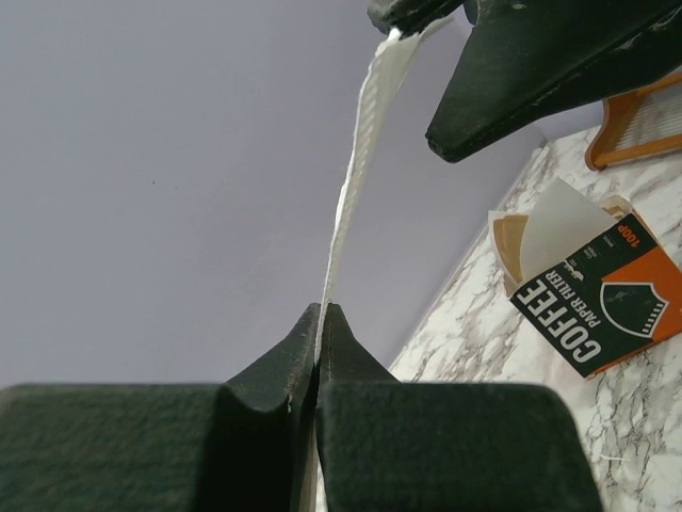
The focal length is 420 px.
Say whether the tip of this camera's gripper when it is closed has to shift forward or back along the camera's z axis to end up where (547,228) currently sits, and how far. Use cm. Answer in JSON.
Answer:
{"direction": "forward", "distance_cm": 24.4}

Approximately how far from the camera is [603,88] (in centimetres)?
11.1

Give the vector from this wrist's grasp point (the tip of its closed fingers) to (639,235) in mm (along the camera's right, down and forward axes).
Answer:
(270, -42, 220)

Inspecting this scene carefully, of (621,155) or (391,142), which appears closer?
(621,155)

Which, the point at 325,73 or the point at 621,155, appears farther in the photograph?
the point at 325,73

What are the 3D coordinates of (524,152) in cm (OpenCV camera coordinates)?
(39.5, -23.9, 91.1)

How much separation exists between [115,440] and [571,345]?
0.47 meters

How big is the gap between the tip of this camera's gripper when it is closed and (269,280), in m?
0.54

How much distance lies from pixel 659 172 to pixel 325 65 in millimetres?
538

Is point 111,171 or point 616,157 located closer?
point 111,171

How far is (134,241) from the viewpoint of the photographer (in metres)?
0.60

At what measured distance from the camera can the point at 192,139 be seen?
630mm

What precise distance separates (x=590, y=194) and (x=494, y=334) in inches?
10.90

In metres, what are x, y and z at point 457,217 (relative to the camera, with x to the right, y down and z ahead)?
(0.226, -0.088, 0.836)

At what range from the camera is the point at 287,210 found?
69.2cm

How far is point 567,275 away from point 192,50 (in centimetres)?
60.2

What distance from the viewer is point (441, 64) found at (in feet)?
2.70

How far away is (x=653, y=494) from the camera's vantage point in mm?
332

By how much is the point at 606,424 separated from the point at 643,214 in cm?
29.7

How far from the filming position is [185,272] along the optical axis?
24.73 inches

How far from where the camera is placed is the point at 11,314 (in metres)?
0.54

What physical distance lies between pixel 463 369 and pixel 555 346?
7.56 inches

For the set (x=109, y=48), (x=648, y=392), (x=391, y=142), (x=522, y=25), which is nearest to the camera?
(x=522, y=25)

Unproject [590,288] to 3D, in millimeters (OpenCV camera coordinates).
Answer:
(238, 26, 400)

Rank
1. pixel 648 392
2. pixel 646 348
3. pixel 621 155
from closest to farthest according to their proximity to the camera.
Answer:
pixel 648 392, pixel 646 348, pixel 621 155

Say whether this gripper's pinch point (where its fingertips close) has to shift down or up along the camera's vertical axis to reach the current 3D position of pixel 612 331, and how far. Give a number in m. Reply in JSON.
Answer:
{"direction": "down", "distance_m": 0.051}

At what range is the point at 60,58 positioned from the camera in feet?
1.83
